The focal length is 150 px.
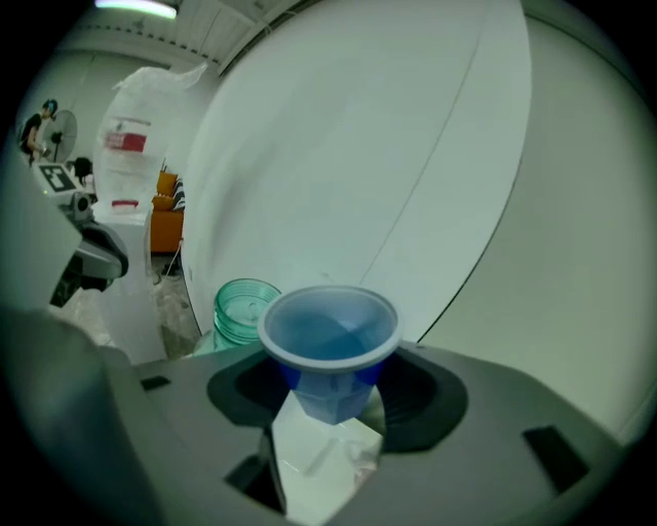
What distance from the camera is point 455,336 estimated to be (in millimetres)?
168

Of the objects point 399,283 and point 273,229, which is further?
point 273,229

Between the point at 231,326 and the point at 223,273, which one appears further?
the point at 223,273

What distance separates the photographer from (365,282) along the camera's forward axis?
0.608 ft

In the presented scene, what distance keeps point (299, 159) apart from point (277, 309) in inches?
10.31

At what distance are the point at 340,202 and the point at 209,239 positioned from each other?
603 mm

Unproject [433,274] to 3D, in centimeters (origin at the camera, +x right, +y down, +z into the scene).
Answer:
(10.4, 1.4, 14.3)

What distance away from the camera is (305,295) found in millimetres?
98

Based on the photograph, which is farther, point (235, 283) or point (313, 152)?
point (313, 152)

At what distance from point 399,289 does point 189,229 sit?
134.1 centimetres

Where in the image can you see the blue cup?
[329, 347]

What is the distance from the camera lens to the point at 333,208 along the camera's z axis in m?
0.208

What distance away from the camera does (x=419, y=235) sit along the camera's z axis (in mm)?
149

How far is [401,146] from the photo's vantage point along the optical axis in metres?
0.151

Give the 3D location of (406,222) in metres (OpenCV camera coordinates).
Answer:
(0.080, -0.042, 0.157)

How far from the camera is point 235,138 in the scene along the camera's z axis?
41.5 cm

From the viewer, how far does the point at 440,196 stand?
13.4 centimetres

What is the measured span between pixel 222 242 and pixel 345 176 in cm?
45.3
